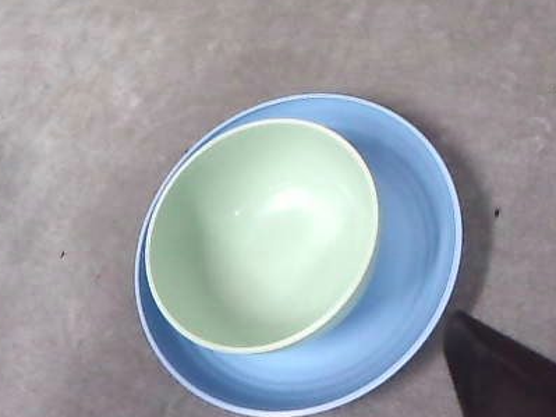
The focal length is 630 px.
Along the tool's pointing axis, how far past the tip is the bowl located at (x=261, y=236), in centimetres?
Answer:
25.3 cm
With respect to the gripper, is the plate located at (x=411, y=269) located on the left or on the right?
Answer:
Right
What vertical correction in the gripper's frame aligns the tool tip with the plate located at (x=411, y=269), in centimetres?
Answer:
9.8 cm down
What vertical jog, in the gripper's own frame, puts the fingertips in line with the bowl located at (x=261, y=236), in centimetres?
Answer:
10.3 cm down
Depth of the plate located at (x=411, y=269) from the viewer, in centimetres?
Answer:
34.7 cm
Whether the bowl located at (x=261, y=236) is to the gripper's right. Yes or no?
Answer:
Yes
